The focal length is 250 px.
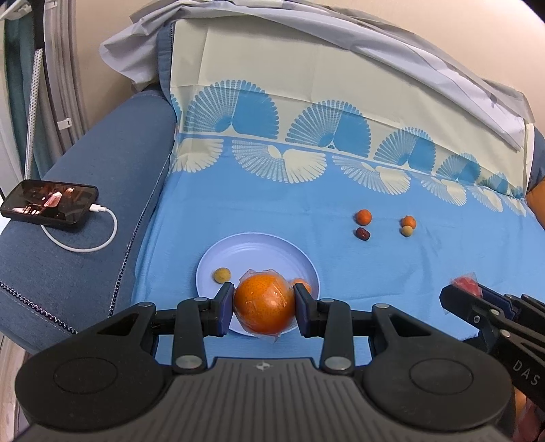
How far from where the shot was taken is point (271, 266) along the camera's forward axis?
0.438 metres

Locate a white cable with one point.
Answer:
(85, 250)

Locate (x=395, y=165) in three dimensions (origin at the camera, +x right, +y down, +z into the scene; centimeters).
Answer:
(44.8, -21.4, 77.3)

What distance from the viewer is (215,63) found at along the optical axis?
565 mm

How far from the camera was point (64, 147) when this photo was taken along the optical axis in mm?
636

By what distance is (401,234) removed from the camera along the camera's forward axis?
55.0 cm

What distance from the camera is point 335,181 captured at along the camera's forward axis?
662mm

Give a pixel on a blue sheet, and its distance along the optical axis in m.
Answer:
(307, 211), 0.567 m

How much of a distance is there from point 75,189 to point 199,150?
428 millimetres

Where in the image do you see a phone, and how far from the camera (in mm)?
(49,203), 244 mm

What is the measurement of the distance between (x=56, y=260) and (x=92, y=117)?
34.93 inches

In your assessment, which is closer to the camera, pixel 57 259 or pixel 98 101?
pixel 57 259

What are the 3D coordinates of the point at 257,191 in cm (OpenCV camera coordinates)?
(-1.7, -8.5, 59.5)

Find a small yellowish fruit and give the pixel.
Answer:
(222,274)

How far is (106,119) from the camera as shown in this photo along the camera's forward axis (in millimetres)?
464

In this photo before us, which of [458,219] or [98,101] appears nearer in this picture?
[458,219]

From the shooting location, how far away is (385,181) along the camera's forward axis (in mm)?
700

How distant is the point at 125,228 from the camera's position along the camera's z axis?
0.365 meters

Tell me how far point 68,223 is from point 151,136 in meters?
0.321

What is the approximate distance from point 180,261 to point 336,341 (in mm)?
391

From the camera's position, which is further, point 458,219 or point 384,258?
point 458,219

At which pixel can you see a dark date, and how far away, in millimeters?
[363,234], 518 millimeters
